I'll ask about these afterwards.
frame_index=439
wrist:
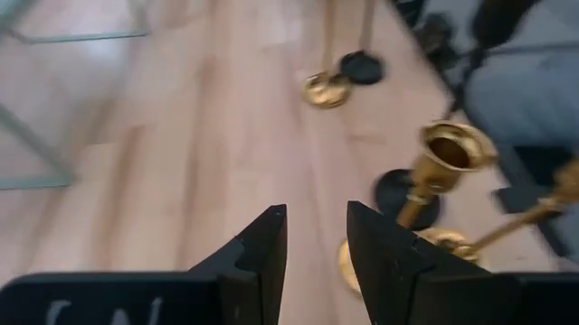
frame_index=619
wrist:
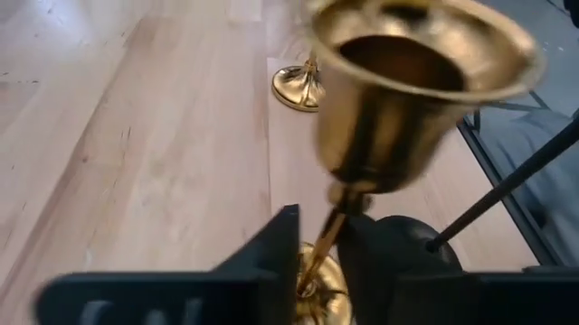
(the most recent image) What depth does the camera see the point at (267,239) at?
~7.4 centimetres.

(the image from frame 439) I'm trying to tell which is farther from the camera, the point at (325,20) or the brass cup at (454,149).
The point at (325,20).

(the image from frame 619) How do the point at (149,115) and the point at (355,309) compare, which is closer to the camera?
The point at (355,309).

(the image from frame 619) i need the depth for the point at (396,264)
~6.1 centimetres.

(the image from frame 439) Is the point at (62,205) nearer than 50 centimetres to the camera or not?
Yes.

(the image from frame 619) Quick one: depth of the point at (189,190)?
~20.0 centimetres.

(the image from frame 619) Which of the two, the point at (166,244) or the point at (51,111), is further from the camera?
The point at (51,111).

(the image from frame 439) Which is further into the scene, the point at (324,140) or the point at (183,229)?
The point at (324,140).

